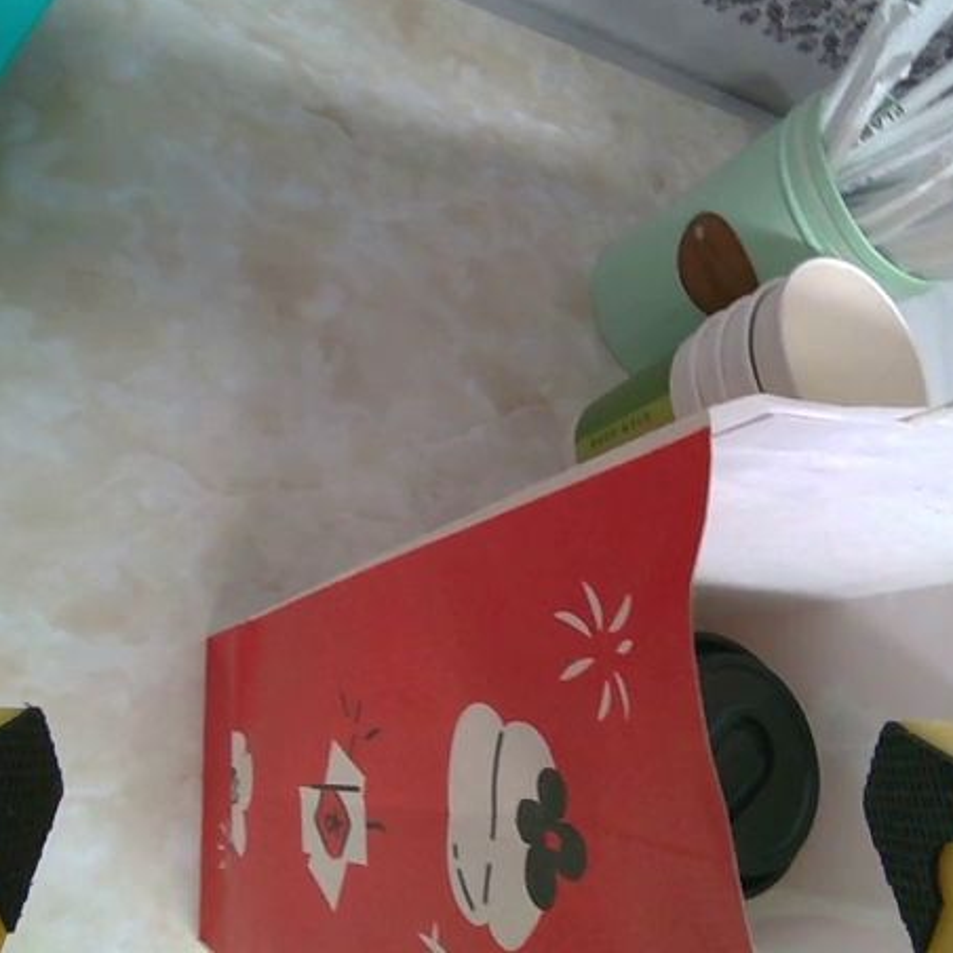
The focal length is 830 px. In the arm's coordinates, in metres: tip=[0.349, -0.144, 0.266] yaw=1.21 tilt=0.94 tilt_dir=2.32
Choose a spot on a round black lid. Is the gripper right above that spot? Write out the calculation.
Round black lid: pixel (762, 747)
Going straight down, the gripper lands at: (99, 753)
Offset right in the image ≈ 0.195 m
Offset up in the image ≈ 0.003 m
Image right, in the arm's axes = (cos(yaw), sin(yaw)) = (cos(1.21), sin(1.21)) = (0.353, 0.936)
Image up, in the arm's axes = (-sin(yaw), cos(yaw)) = (-0.936, 0.353)
Move = offset right × image right + offset up × image up = 0.195 × (0.353, 0.936) + 0.003 × (-0.936, 0.353) = (0.066, 0.184) m
Target = tip + move = (0.349, -0.144) + (0.066, 0.184) = (0.415, 0.040) m
Distance to move = √(0.066² + 0.184²) = 0.195 m
Lined up (within 0.02 m)? 0.195 ≥ 0.02, so no
